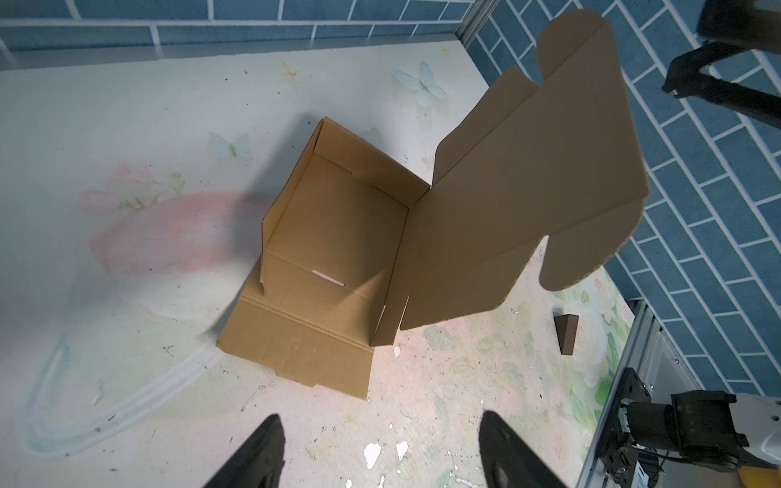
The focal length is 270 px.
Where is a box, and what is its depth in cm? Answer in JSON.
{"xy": [386, 253], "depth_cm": 34.7}
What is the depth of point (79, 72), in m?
0.259
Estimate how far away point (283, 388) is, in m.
0.257
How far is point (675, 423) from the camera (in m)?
0.403
